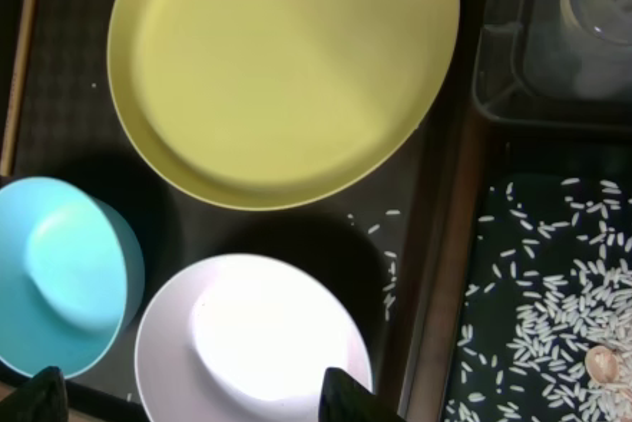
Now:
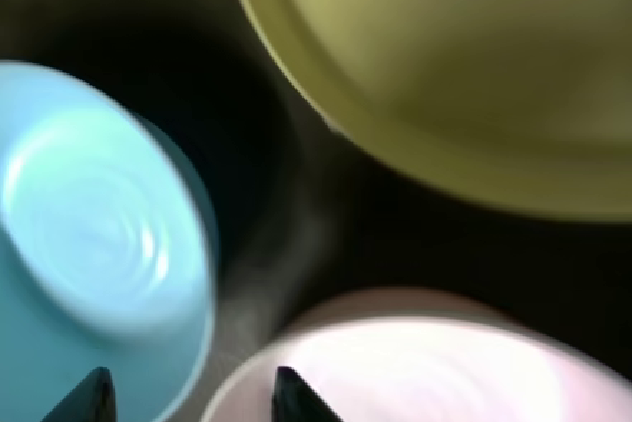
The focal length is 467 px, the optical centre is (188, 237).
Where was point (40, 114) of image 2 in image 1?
[46, 209]
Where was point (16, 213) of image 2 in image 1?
[37, 265]
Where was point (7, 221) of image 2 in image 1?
[32, 271]
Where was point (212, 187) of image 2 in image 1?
[138, 232]
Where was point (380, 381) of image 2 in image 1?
[240, 320]
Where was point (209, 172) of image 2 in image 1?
[135, 224]
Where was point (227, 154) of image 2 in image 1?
[142, 213]
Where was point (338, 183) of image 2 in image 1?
[197, 215]
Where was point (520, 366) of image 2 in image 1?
[297, 288]
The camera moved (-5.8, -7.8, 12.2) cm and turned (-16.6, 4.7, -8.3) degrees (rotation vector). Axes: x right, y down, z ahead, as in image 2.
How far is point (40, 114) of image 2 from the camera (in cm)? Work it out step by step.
Same point in image 1: (46, 209)
Lens distortion: small
Without the rotation = (46, 209) rotated by (16.6, -4.7, 8.3) degrees = (8, 38)
Disparity in y = 38 - 114 = -76 px
Pixels from centre = 38 - 237 = -199 px
Depth = (focal length × move down - pixels from centre × move ahead) / disparity = (467 × (-7.8) - (-199) × 12.2) / (-76) = (-3642.6 - (-2427.8)) / (-76) = -1214.8 / (-76) = 16.0 cm
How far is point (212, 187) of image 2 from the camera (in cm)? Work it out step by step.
Same point in image 1: (138, 232)
Lens distortion: small
Without the rotation = (138, 232) rotated by (16.6, -4.7, 8.3) degrees = (107, 81)
Disparity in y = 81 - 187 = -106 px
Pixels from centre = 81 - 237 = -156 px
Depth = (focal length × move down - pixels from centre × move ahead) / disparity = (467 × (-7.8) - (-156) × 12.2) / (-106) = (-3642.6 - (-1903.2)) / (-106) = -1739.4 / (-106) = 16.4 cm
